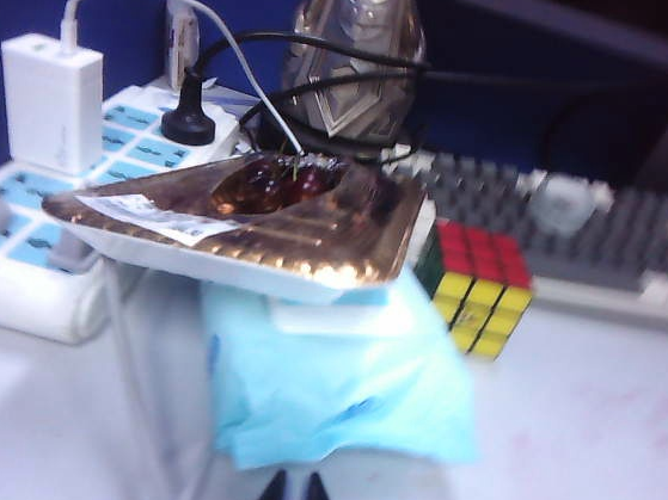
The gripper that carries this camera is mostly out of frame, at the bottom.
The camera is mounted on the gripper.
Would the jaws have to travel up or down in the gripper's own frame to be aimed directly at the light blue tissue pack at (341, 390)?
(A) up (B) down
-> B
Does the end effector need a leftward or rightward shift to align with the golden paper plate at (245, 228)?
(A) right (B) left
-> B
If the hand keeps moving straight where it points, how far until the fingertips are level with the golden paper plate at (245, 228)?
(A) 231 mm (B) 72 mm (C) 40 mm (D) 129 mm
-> D
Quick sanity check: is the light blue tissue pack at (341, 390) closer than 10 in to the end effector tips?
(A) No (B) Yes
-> B
